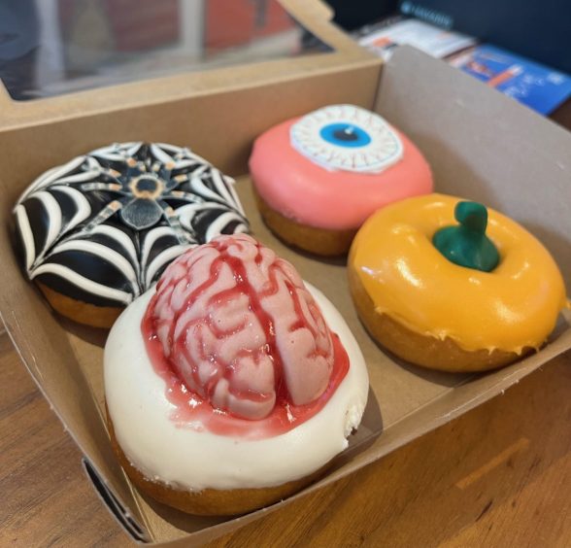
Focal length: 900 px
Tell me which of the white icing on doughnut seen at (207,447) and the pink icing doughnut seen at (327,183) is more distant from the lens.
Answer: the pink icing doughnut
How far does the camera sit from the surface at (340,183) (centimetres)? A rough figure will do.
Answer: around 43 centimeters
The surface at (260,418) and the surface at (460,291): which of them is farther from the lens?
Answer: the surface at (460,291)
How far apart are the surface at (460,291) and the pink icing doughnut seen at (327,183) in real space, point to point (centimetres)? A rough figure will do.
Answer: around 9 centimeters
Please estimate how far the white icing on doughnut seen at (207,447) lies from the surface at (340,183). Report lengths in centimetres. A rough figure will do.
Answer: around 16 centimeters
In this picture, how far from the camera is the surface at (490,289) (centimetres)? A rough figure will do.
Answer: around 38 centimeters
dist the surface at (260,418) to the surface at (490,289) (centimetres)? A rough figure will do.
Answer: around 12 centimeters
